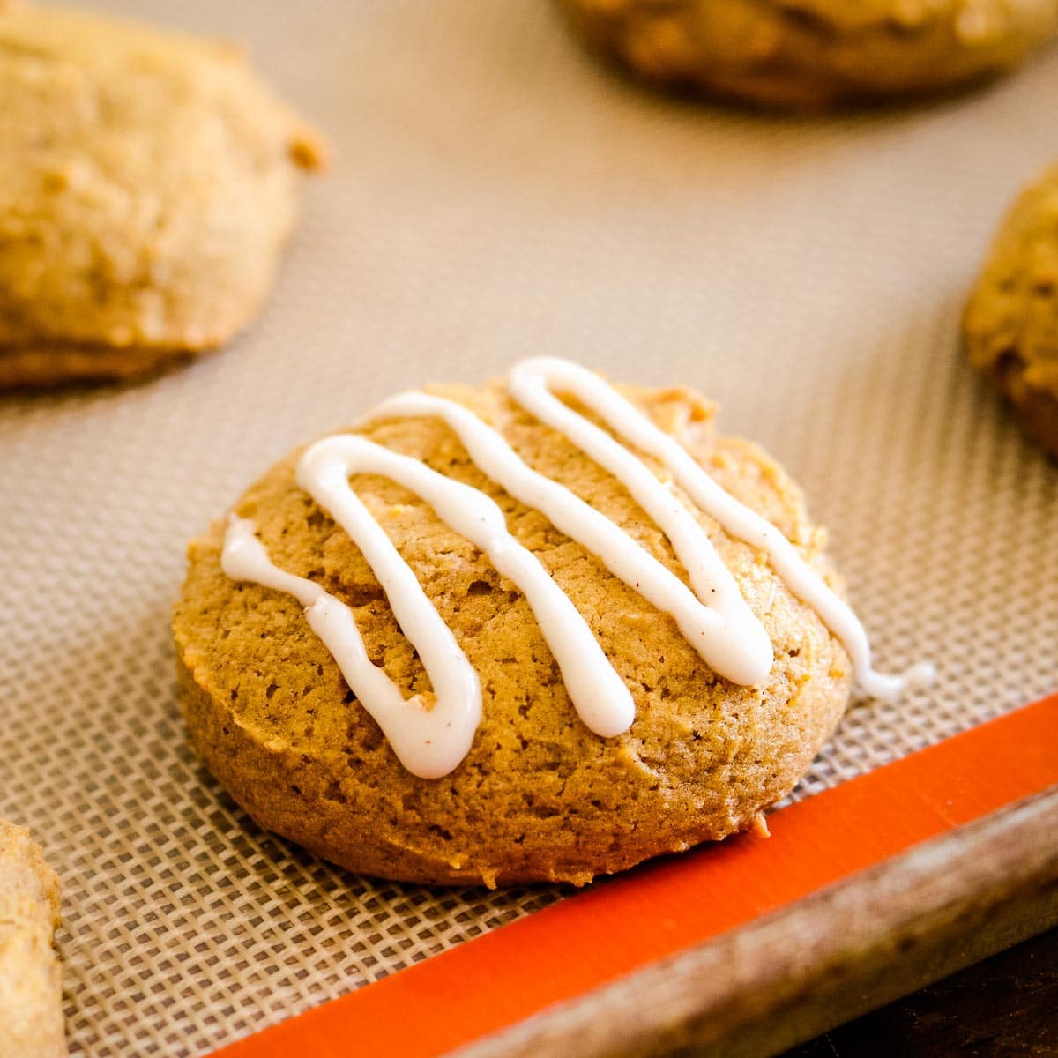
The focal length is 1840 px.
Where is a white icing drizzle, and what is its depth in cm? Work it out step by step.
Position in the image: (555, 612)
Opposite edges: (227, 548), (930, 670)
Size in pixels = sqrt((930 - 227)^2 + (670 - 548)^2) = 714 px
True size ≈ 6.7 cm
Distance from the camera = focal length * true size / size in pixels = 1840 * 6.7 / 714 = 17.3 cm
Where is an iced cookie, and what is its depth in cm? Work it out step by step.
Position in the image: (517, 634)
Opposite edges: (179, 660), (851, 613)
Size in pixels = sqrt((851 - 179)^2 + (660 - 613)^2) = 674 px
True size ≈ 6.2 cm
Distance from the camera = focal length * true size / size in pixels = 1840 * 6.2 / 674 = 16.9 cm
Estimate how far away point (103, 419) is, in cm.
22.5
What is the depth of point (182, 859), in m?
0.175
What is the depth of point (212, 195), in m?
0.229
